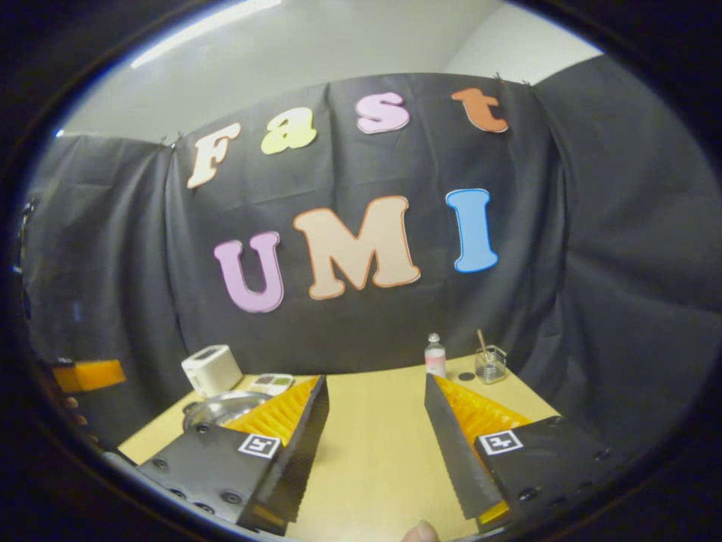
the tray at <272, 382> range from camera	71 centimeters
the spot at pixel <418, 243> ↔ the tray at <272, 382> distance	73 centimeters
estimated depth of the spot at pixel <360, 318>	79 centimeters
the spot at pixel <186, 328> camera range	72 centimeters
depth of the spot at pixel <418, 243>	77 centimeters
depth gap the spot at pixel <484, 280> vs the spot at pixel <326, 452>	38 centimeters
